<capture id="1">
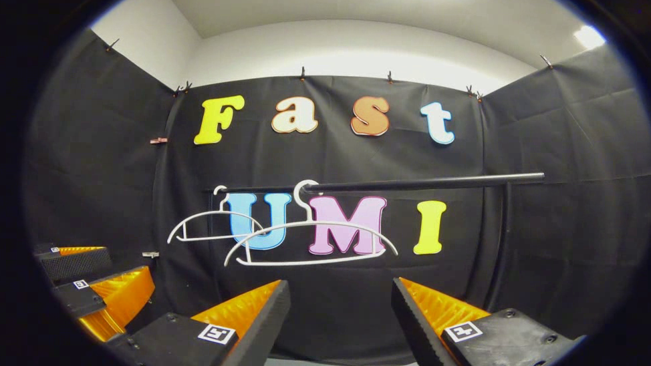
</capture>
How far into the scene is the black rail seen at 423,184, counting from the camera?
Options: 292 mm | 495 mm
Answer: 292 mm
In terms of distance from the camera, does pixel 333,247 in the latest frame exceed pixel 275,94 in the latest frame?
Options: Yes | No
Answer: No
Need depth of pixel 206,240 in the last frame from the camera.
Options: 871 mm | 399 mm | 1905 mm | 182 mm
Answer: 871 mm
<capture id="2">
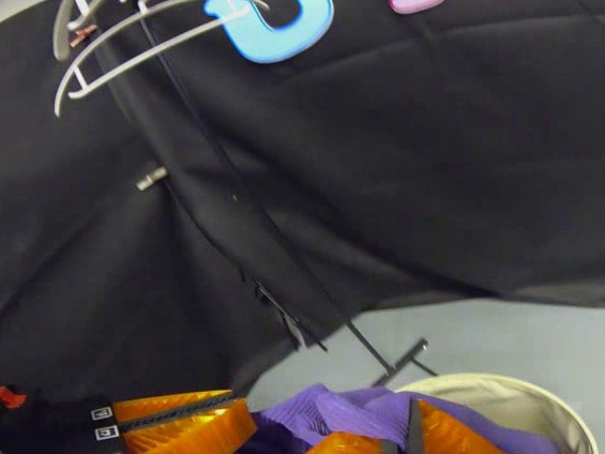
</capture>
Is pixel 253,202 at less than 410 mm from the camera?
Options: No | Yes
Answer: No
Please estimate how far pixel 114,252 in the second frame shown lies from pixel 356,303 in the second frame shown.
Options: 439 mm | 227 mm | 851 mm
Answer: 851 mm
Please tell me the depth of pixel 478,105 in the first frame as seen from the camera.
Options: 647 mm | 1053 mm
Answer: 1053 mm
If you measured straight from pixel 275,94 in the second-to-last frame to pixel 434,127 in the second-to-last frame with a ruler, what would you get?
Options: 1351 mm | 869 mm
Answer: 869 mm
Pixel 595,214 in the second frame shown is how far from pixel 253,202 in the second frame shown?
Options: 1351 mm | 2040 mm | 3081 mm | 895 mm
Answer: 895 mm
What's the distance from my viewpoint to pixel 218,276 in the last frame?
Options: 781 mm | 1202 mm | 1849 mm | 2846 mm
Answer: 1202 mm
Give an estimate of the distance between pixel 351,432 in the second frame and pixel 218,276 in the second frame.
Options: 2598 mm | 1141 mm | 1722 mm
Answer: 1141 mm
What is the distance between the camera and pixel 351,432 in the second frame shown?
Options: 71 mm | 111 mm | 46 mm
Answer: 111 mm
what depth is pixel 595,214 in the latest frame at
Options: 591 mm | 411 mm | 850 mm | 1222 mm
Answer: 591 mm
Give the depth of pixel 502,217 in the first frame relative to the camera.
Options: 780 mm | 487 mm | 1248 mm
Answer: 780 mm
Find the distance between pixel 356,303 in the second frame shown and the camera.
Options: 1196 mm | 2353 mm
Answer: 1196 mm
